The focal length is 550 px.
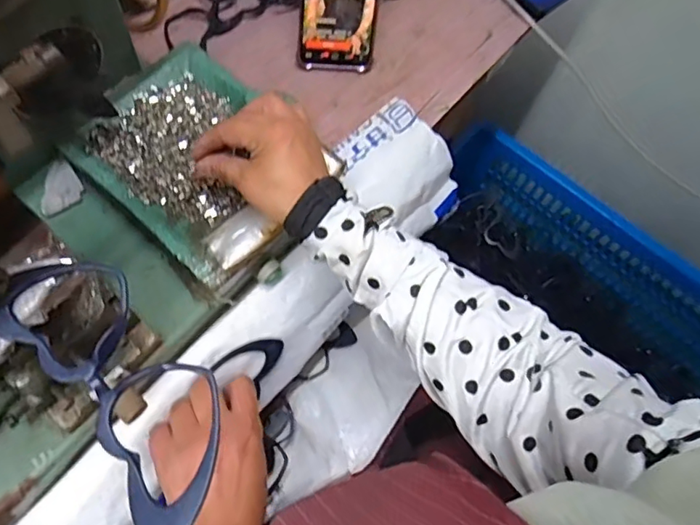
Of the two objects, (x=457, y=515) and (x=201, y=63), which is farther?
(x=201, y=63)

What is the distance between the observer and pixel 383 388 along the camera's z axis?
1.826ft

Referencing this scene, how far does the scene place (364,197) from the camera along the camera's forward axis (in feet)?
1.747

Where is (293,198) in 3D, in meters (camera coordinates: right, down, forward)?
(-0.040, -0.045, 0.376)

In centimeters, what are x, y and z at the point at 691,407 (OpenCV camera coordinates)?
(17.2, 7.1, 30.5)

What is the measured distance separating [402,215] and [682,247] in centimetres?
86.7

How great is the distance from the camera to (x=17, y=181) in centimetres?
42.7

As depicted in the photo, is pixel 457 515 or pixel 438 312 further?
pixel 438 312

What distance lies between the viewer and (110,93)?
1.475 feet

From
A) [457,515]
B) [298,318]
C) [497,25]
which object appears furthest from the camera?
[497,25]

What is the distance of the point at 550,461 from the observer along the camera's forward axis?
1.168ft

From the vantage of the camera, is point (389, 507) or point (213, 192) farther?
point (213, 192)

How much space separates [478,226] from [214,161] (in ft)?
2.390

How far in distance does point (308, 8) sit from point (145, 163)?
0.230 metres

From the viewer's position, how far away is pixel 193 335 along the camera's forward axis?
0.421 metres

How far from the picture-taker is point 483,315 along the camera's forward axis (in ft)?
1.226

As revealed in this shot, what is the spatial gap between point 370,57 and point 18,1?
13.28 inches

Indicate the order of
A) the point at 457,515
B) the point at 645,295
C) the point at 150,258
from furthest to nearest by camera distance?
the point at 645,295 > the point at 150,258 > the point at 457,515

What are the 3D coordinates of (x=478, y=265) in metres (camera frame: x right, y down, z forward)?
(0.236, 0.000, 1.052)

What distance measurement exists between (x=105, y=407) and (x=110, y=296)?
0.136 meters

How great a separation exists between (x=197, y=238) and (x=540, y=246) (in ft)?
2.776

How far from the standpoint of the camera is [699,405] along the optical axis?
0.305m

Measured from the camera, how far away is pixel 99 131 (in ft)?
1.409
